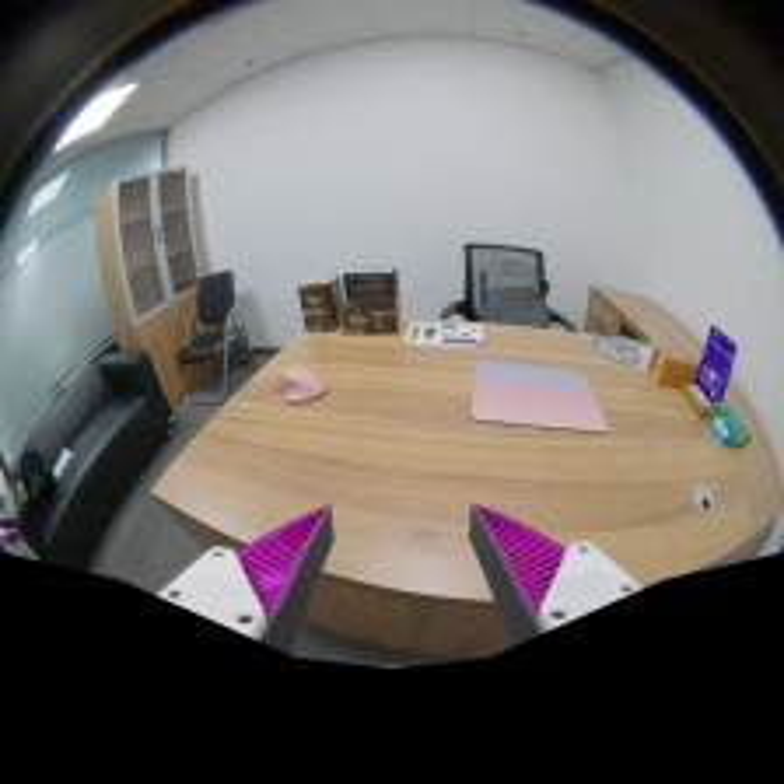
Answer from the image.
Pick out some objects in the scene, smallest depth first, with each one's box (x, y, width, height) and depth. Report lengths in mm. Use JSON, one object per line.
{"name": "pink and blue mat", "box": [472, 360, 137, 70], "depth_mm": 552}
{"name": "brown box", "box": [343, 298, 56, 38], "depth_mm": 792}
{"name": "white printed paper", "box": [406, 322, 77, 24], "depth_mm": 793}
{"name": "brown box", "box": [298, 276, 42, 56], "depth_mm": 807}
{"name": "wooden cabinet", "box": [584, 287, 64, 53], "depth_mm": 1149}
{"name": "black chair", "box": [441, 245, 137, 87], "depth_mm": 1309}
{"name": "black chair", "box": [178, 270, 74, 136], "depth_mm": 1977}

